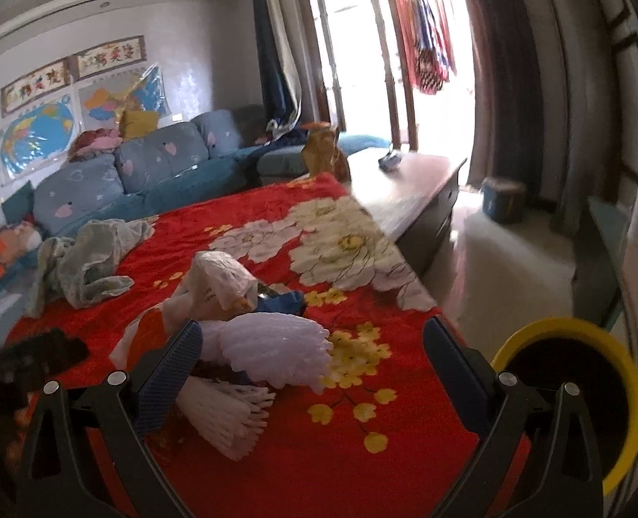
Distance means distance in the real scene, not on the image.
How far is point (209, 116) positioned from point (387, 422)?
3.23 m

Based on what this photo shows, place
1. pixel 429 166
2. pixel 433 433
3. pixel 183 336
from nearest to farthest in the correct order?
pixel 183 336, pixel 433 433, pixel 429 166

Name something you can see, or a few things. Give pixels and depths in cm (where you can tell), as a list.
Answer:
- red blanket [264, 473]: 14.4 cm
- yellow-rimmed bin [603, 379]

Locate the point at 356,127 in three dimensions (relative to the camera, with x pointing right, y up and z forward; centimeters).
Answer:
(40.3, 138.6, 261.0)

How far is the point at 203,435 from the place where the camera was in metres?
0.15

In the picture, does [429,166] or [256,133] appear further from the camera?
[256,133]

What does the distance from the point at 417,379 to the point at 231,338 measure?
0.15m

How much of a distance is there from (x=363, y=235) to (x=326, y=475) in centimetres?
32.1

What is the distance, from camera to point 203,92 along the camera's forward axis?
259.7cm

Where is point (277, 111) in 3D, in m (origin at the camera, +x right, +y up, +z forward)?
(-0.416, 1.526, 2.492)

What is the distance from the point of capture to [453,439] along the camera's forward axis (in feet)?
0.47

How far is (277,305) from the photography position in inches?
8.82

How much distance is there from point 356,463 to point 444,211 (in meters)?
1.32

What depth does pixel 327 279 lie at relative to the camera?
13.26 inches

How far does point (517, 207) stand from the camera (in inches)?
55.26

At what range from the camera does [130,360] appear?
162 millimetres

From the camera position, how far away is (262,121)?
2.83 meters

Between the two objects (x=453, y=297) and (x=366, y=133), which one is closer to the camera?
(x=453, y=297)
